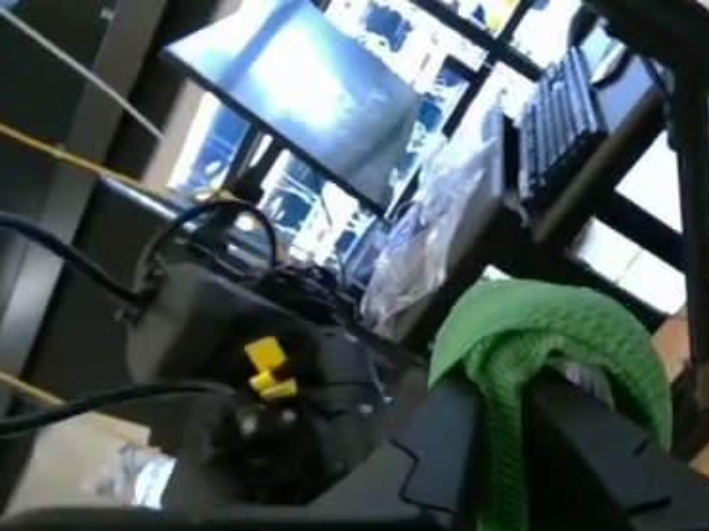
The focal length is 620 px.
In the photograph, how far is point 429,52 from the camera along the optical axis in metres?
3.228

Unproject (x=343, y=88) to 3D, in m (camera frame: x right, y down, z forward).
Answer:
(-0.016, -0.314, 1.123)

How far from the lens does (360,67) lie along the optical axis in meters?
1.254

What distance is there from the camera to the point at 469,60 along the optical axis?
3205mm

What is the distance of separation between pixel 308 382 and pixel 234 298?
0.186 ft

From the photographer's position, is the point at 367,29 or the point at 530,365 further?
the point at 367,29

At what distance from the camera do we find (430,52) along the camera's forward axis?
3226 millimetres

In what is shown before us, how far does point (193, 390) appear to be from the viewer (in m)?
0.304

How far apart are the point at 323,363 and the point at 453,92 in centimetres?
314.6

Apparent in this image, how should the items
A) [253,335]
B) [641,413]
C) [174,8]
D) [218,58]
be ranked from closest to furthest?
[641,413]
[253,335]
[218,58]
[174,8]

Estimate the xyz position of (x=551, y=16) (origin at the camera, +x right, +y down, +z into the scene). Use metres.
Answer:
(1.000, -1.265, 3.065)

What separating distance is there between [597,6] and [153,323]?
34.2cm

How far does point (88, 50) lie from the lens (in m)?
3.278

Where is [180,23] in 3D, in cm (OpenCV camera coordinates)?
(-85.1, -120.1, 324.5)

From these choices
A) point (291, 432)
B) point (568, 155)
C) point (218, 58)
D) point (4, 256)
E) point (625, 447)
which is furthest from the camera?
point (4, 256)

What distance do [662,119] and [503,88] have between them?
8.416 ft

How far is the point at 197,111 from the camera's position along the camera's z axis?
3393 millimetres

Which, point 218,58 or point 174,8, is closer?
point 218,58

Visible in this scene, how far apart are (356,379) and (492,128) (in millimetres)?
870

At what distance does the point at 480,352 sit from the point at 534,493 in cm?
2.2

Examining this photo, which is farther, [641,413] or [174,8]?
[174,8]

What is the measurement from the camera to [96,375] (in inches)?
151.94

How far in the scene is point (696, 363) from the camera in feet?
1.612
